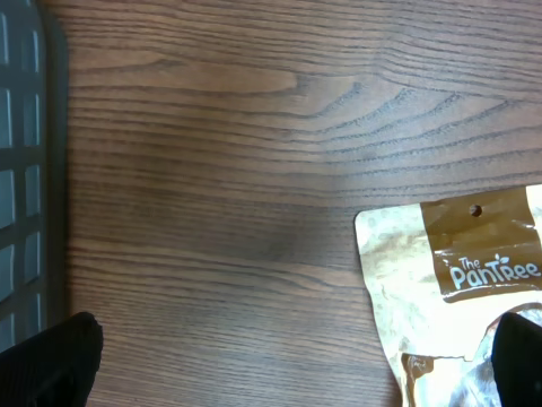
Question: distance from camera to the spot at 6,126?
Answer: Its depth is about 17 centimeters.

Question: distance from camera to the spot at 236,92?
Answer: Its depth is about 23 centimeters.

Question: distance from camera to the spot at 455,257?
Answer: Its depth is about 24 centimeters.

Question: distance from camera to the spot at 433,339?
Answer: Its depth is about 25 centimeters.

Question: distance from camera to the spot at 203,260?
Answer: Its depth is about 25 centimeters.

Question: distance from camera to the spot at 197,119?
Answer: Its depth is about 24 centimeters.

